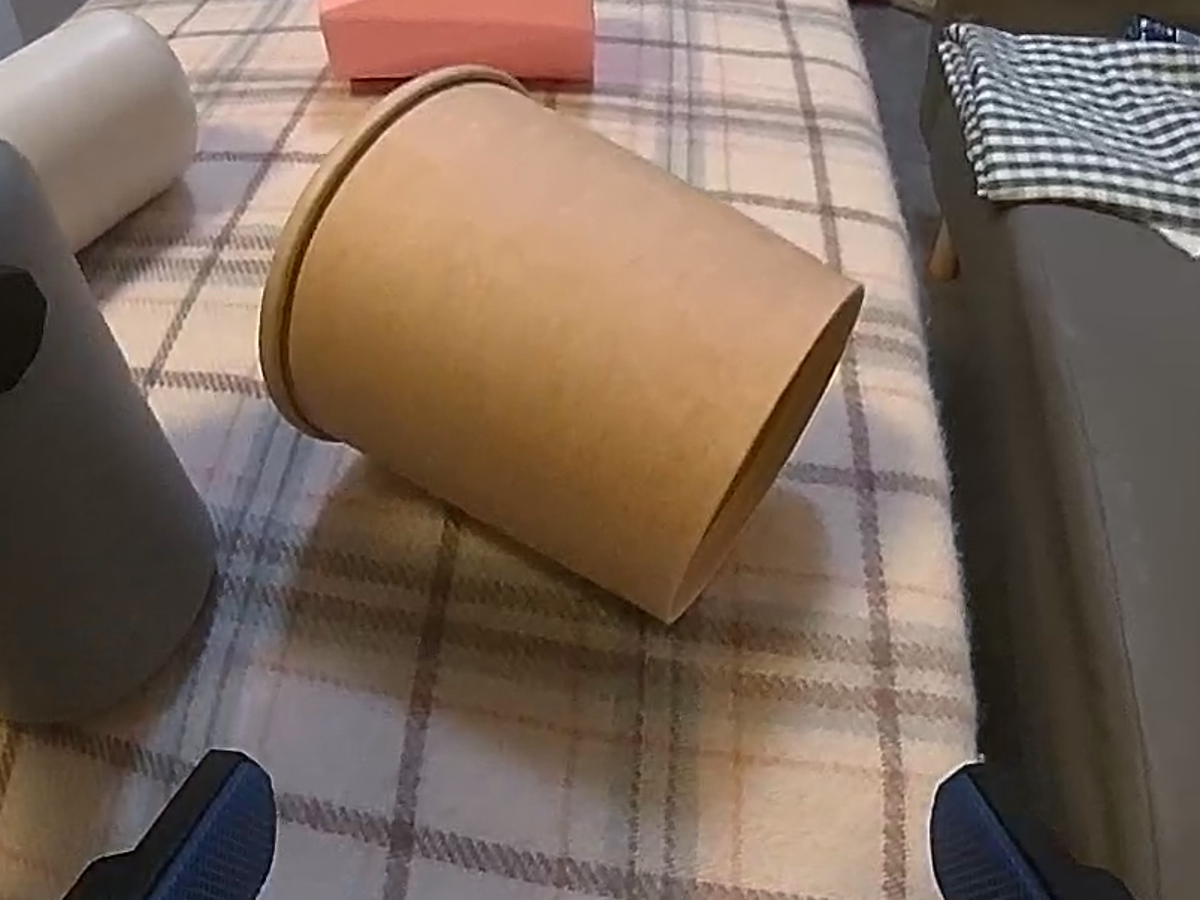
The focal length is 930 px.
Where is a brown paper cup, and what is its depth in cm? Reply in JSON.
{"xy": [519, 316], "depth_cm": 14.5}
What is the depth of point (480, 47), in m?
0.292
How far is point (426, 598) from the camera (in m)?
0.194
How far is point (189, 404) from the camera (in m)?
0.224
